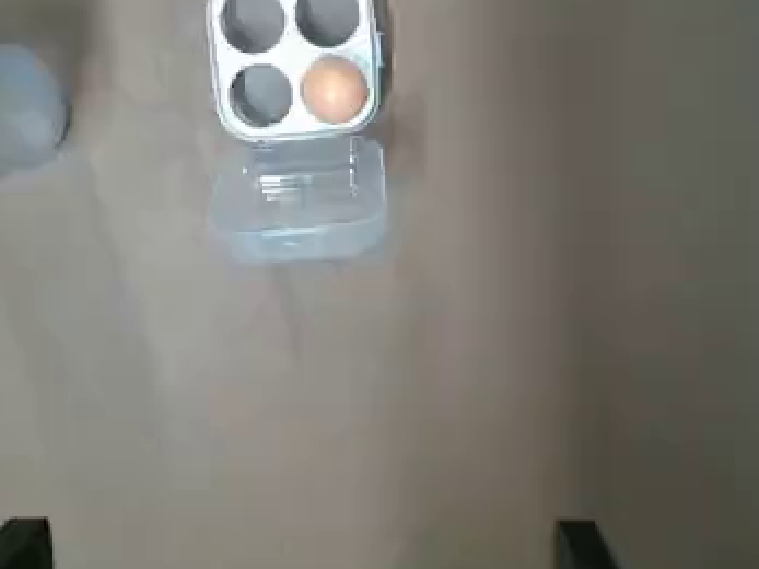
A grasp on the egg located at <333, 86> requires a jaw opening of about 40 mm.
